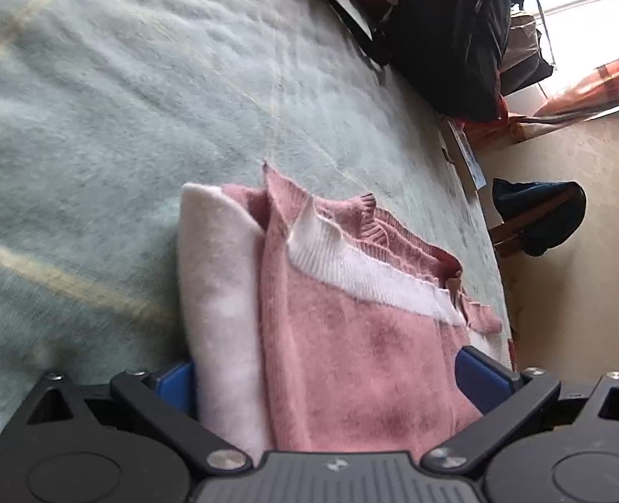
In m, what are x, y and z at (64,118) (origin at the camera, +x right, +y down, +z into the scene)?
(-0.092, -0.049, 0.112)

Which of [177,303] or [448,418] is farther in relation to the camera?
[448,418]

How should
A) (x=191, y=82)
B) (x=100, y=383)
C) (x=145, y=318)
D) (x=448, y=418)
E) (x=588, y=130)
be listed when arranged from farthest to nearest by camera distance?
(x=588, y=130)
(x=448, y=418)
(x=191, y=82)
(x=145, y=318)
(x=100, y=383)

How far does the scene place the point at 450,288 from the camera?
16.00 inches

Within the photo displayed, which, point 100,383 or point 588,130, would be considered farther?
point 588,130

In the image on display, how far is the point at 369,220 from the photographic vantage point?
277 millimetres

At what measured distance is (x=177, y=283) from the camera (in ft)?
0.450

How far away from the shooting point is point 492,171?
1.988 metres

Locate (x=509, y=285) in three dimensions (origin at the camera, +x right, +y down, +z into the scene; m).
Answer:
(1.011, 0.169, 1.708)

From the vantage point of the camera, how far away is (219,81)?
199mm

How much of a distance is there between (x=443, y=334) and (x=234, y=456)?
27.7 centimetres

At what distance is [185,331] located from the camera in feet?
0.431

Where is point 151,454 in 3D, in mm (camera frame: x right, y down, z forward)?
(-31, 38, 59)

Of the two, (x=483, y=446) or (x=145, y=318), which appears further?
(x=145, y=318)

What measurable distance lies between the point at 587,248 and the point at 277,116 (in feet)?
6.283

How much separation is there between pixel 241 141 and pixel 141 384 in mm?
147

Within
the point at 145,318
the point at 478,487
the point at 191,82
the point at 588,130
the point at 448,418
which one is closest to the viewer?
the point at 478,487

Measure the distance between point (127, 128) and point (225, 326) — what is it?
0.297ft

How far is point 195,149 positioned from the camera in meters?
0.168

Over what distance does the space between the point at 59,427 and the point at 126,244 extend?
74 mm

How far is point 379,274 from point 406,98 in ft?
1.512

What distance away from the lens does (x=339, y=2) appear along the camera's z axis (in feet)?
1.587

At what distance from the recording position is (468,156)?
34.80 inches
